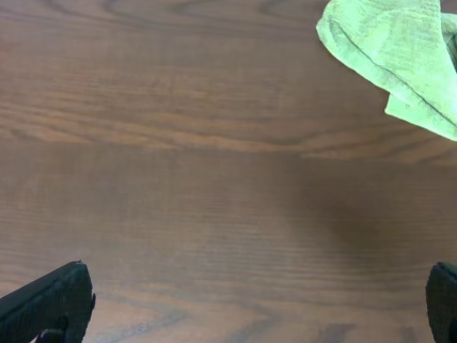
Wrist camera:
What forward advance puts the fingertips level with the green cloth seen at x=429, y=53? Reply in plain English.
Approximately 0.372 m.
In the wrist camera's image, what's the vertical gap between the green cloth and the gripper's pointing direction? Reply in plain English.
About 0.017 m up.
Does the green cloth lie on the left-hand or right-hand side of the gripper? Reply in plain English.
From what I can see, right.
